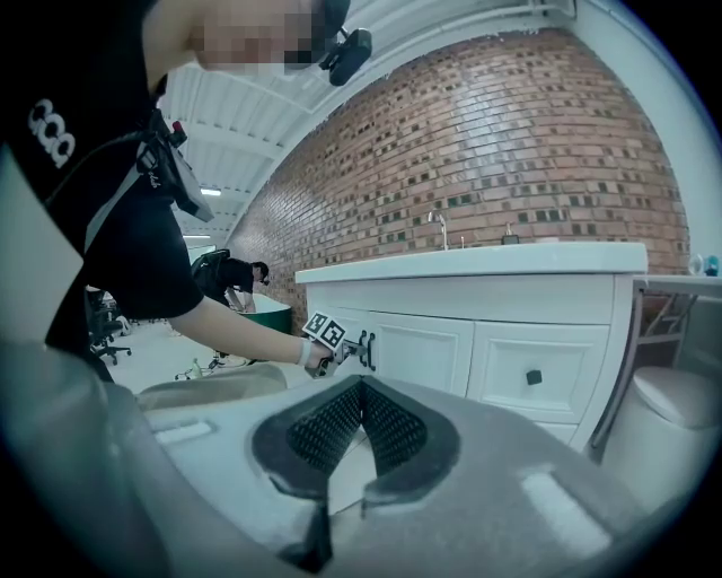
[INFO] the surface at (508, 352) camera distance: 275 mm.
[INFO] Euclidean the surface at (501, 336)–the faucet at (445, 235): 549 mm.
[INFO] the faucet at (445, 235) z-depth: 707 mm.
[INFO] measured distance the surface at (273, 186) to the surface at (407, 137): 2093 mm.
